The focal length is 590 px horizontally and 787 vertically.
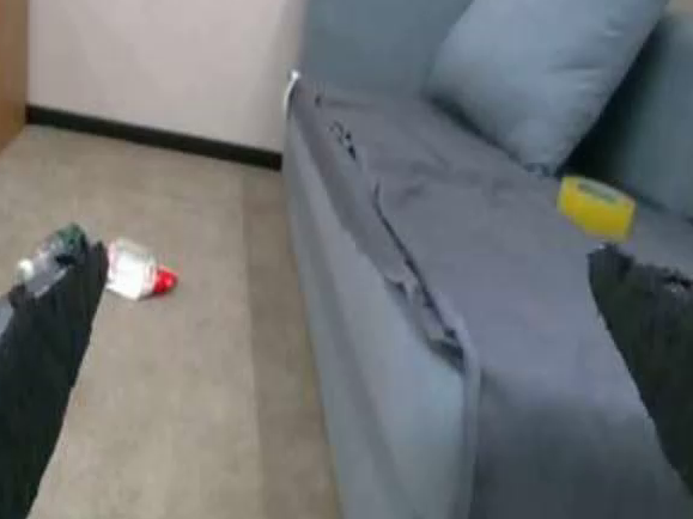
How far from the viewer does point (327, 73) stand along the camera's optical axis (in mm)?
1756

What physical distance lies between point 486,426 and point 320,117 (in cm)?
78.7

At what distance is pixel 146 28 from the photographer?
1.771 meters

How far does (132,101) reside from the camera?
5.956ft

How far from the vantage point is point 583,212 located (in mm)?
997

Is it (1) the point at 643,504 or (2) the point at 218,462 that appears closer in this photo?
(1) the point at 643,504

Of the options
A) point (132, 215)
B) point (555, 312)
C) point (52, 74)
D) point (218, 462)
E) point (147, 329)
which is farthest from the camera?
point (52, 74)

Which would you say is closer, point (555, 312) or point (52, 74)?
point (555, 312)

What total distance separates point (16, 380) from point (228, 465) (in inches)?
32.03

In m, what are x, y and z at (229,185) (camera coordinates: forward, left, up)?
(1.746, 0.359, 0.168)

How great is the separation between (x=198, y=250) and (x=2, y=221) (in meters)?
0.433

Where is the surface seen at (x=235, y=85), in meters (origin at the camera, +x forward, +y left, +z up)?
(1.873, 0.366, 0.426)

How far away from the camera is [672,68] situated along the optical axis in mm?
1220

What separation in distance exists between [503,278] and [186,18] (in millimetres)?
1404

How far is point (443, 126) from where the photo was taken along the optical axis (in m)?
1.385

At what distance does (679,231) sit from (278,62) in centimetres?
121.9

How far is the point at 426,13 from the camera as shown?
1.748 m

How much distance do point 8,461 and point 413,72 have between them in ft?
5.822

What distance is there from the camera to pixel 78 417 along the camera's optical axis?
2.725 feet

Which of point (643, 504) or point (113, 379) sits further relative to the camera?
point (113, 379)

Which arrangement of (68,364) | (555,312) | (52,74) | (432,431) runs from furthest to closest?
(52,74) > (555,312) > (432,431) > (68,364)

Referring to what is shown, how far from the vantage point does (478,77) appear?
1431 mm

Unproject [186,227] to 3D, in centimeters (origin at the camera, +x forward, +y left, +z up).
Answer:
(144.7, 40.9, 6.1)
